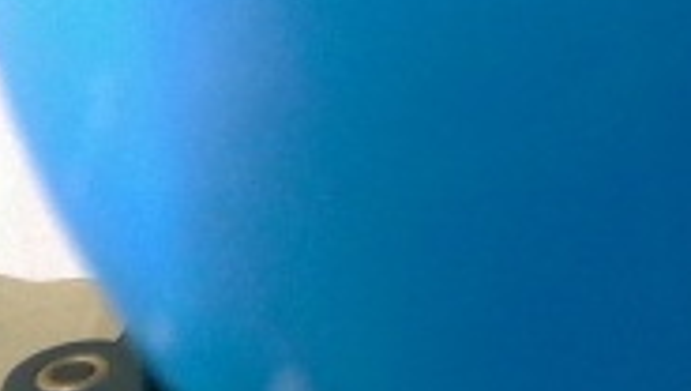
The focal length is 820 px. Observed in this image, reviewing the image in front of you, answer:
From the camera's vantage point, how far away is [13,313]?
459mm

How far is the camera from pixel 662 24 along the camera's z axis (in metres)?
0.044

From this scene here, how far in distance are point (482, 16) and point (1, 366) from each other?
17.07 inches

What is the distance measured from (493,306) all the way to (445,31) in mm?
18

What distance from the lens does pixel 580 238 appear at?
5.0cm

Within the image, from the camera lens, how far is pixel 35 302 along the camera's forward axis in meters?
0.465

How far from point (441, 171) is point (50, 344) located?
16.84 inches

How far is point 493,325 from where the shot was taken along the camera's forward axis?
5.4 centimetres

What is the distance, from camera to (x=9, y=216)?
112.8 centimetres

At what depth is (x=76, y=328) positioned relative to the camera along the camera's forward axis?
0.448 metres

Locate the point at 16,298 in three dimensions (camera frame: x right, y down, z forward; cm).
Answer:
(-18.0, 5.7, 46.8)

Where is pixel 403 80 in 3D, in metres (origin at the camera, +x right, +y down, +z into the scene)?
(0.004, -0.007, 0.050)

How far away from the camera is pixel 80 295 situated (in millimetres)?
469

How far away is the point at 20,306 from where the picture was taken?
464 mm

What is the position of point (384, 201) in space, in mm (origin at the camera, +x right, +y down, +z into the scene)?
(3, 0, 53)

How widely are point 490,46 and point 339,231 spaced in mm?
16
